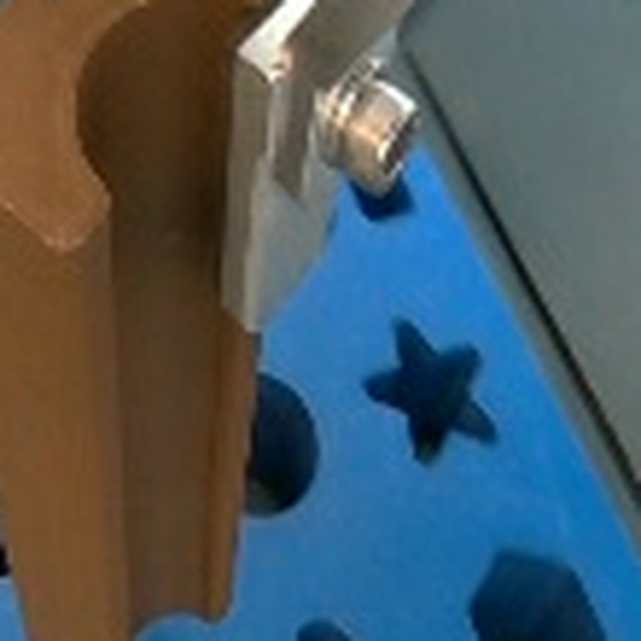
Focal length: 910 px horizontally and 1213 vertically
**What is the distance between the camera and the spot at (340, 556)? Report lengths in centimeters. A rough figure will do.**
About 29 cm.

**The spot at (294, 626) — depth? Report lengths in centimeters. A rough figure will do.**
About 28 cm.

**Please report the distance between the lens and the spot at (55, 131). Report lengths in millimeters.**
About 113 mm.

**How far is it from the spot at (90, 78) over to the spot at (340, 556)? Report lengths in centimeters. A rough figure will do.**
About 19 cm.

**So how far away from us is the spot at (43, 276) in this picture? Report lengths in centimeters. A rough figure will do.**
About 11 cm.

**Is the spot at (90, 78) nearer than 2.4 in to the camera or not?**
No.

